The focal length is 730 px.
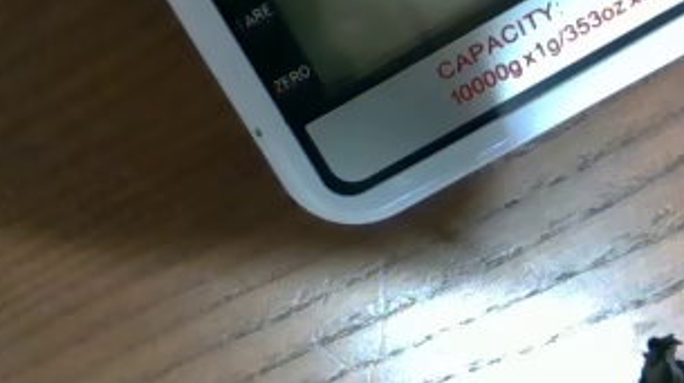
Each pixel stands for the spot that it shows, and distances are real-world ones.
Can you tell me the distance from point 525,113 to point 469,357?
0.170ft

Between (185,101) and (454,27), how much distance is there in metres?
0.05

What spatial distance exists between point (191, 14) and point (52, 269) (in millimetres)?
59

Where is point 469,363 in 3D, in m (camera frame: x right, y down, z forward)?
(0.024, 0.032, 0.141)

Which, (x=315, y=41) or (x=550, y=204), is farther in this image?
(x=550, y=204)

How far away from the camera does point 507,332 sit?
0.14 m

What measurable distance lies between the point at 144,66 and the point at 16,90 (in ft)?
0.07

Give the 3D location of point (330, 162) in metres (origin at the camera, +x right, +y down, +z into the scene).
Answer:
(-0.002, -0.005, 0.111)

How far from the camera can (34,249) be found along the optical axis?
0.13 m

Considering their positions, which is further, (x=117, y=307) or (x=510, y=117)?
(x=117, y=307)

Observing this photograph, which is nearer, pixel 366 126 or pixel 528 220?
pixel 366 126

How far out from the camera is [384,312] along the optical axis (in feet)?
0.45

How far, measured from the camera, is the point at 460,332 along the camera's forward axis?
139 mm

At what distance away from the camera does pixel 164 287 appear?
0.13 metres

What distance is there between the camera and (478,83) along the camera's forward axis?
110 millimetres

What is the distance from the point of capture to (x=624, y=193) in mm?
134

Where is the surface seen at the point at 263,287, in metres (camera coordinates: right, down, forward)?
(-0.015, 0.018, 0.135)

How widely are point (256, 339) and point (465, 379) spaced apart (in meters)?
0.04

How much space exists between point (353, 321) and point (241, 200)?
3.1cm

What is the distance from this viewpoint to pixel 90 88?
0.12m

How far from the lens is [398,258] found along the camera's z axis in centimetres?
13.5
